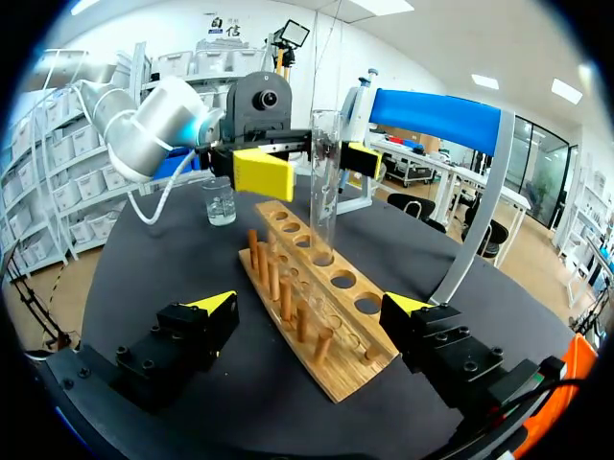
In this image, the depth of the surface at (178, 288) is roughly 23 cm.
In the depth comparison of the surface at (406, 86) and the rack near (332, 368), the closer one is the rack near (332, 368).
Measured from the camera, the farther of the surface at (364, 182) and the surface at (457, 88) is the surface at (457, 88).
The surface at (320, 74) lies at roughly 216 cm from the camera.
